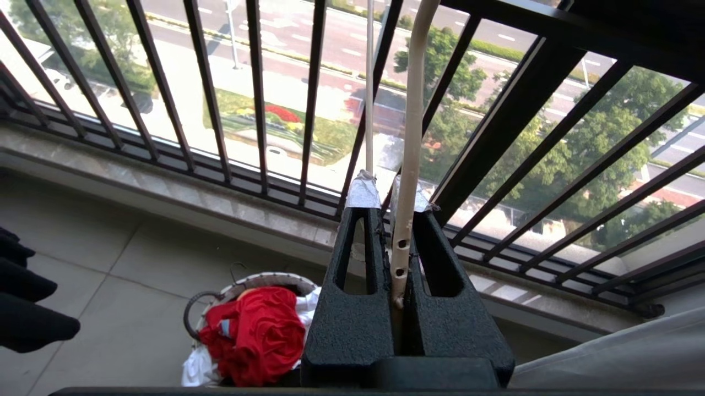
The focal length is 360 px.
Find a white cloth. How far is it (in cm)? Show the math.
Pixel: (199, 375)
Endpoints: (183, 367), (216, 364)
Size in pixels = √((216 - 183)² + (367 - 364)²) = 33 px
Real size ≈ 8.1 cm
Distance = focal length × real size / size in pixels = 360 × 8.1 / 33 = 88.4 cm
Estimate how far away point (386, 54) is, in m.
0.66
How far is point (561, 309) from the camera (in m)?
1.15
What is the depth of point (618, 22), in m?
0.49
